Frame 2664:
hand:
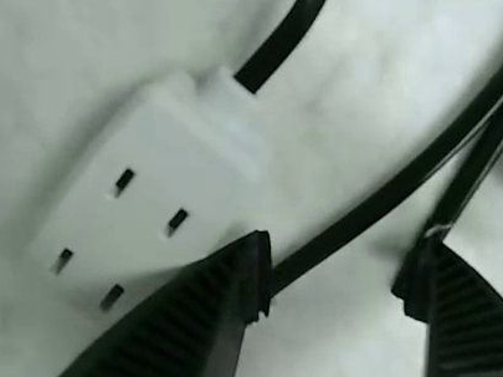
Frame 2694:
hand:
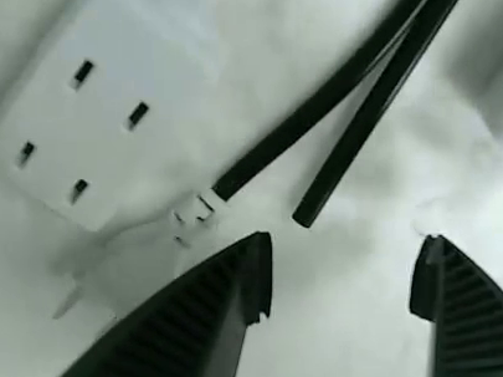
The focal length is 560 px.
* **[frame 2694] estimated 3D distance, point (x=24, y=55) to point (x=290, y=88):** 0.056 metres
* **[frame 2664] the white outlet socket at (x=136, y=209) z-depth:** 0.114 metres
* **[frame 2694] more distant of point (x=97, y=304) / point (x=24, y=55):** point (x=97, y=304)
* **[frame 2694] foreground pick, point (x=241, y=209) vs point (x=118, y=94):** point (x=118, y=94)
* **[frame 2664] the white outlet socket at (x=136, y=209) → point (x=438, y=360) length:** 0.063 metres
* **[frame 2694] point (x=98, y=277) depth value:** 0.140 metres
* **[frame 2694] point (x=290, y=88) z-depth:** 0.120 metres
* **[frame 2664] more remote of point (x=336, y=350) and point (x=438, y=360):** point (x=336, y=350)
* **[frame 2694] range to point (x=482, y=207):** 0.128 metres
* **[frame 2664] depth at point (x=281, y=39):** 0.095 metres
